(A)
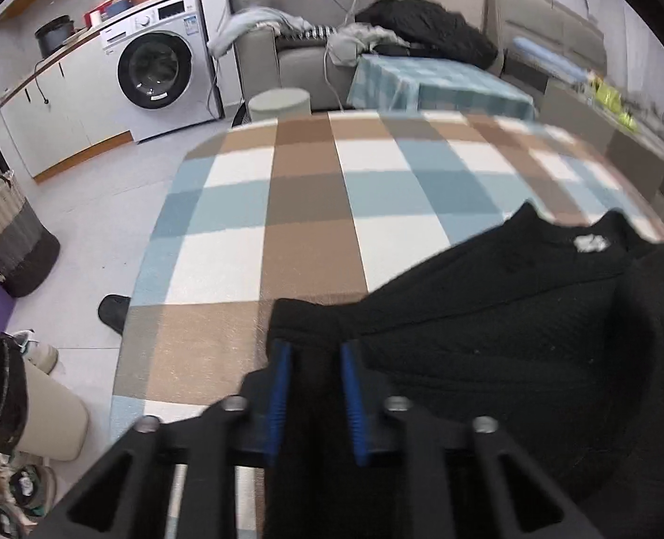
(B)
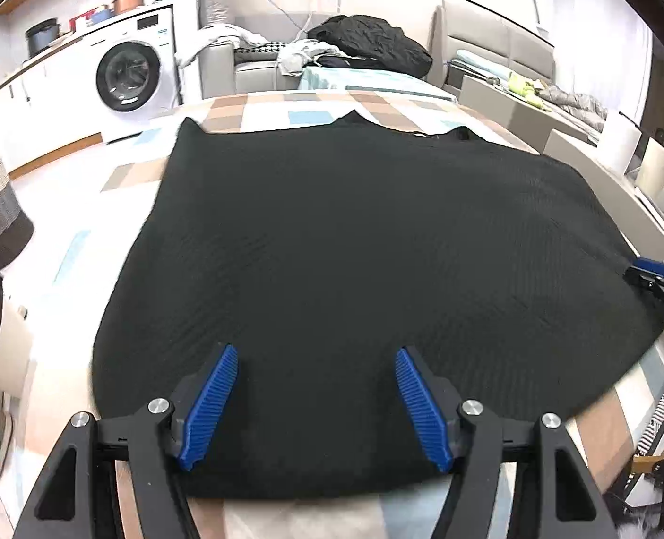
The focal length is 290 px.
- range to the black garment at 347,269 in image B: 180 millimeters.
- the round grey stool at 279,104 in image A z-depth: 1376 millimeters.
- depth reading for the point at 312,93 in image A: 1666 millimeters.
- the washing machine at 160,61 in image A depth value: 1382 millimeters.
